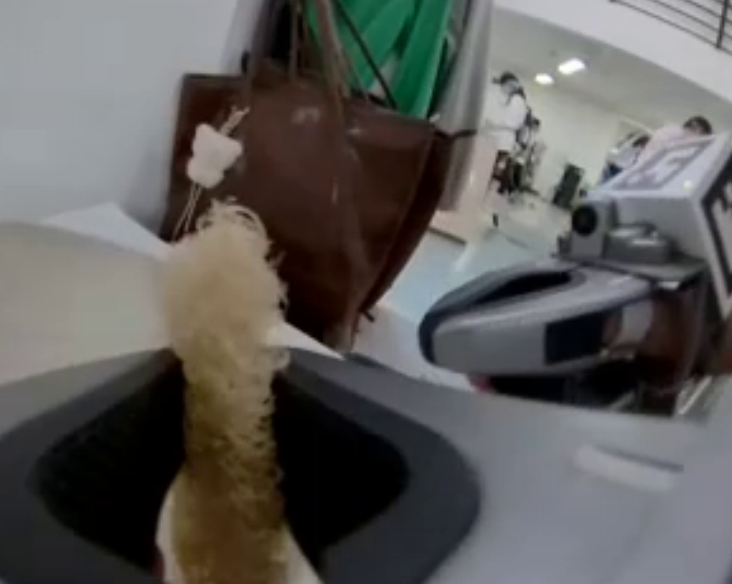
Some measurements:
<question>Which is farther away in this picture, the surface at column 196, row 356 or the surface at column 474, row 87? Reply in plain English.</question>
<answer>the surface at column 474, row 87</answer>
<question>Let me know the depth of the surface at column 179, row 186. Measure in centimetres. Reply in plain English.</question>
<answer>Depth: 50 centimetres.</answer>
<question>depth from camera for the surface at column 156, row 361
Measure in centimetres. Reply in plain English.</question>
<answer>It's about 9 centimetres away.</answer>
<question>The surface at column 219, row 349 — depth? Measure in centimetres. Reply in plain English.</question>
<answer>Estimated at 10 centimetres.</answer>
